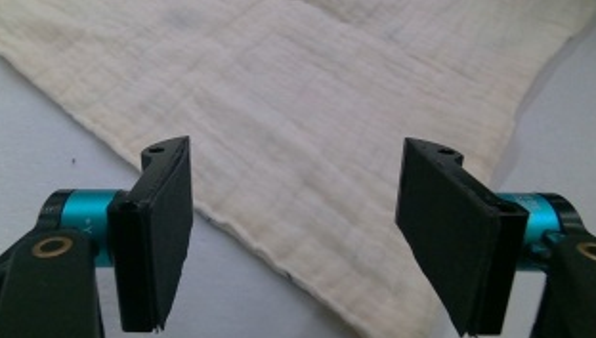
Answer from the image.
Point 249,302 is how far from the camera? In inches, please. About 5.4 inches.
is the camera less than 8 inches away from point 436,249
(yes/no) Yes.
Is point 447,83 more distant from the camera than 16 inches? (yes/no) No.
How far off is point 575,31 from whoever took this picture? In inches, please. About 10.7 inches.
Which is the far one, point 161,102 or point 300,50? Point 300,50.
